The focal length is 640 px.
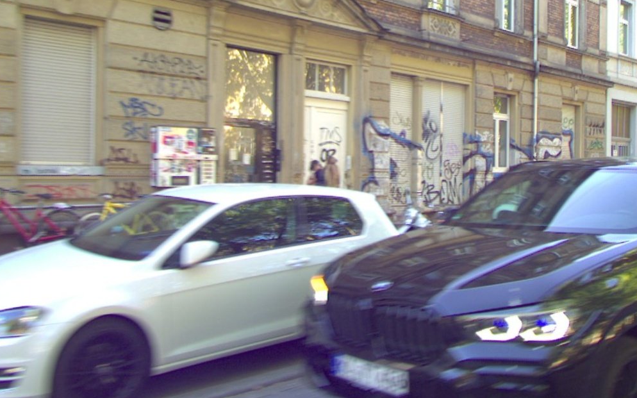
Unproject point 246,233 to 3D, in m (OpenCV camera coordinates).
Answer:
(-0.66, 0.31, 5.90)

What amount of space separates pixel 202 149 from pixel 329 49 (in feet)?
13.2

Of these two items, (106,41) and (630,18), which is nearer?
(106,41)

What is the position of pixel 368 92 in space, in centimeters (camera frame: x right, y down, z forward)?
(114, -235, 1452)

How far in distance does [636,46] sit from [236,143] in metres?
17.9

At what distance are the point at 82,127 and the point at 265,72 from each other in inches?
171

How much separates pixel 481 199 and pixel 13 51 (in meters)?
7.79

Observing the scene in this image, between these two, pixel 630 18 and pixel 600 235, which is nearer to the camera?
pixel 600 235

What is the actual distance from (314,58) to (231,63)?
216 centimetres

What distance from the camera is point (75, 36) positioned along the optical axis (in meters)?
10.5

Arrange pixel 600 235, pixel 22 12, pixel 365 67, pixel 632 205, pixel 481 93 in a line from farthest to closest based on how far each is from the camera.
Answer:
pixel 481 93 → pixel 365 67 → pixel 22 12 → pixel 632 205 → pixel 600 235

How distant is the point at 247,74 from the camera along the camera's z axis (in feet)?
46.7

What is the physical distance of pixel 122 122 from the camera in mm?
10788

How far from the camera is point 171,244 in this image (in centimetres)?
470

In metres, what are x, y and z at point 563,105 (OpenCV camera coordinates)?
(7.80, -2.87, 19.99)

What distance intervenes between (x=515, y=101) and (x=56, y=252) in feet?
53.8

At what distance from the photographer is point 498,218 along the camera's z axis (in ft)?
16.0

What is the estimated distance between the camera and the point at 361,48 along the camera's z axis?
14401mm

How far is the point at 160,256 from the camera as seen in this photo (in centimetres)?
462

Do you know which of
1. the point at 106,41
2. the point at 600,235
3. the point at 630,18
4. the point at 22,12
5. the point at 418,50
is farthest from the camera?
the point at 630,18

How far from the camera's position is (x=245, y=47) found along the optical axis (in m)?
12.6

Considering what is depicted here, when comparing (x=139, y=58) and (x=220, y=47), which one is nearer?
(x=139, y=58)

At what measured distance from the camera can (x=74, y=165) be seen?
10432 mm
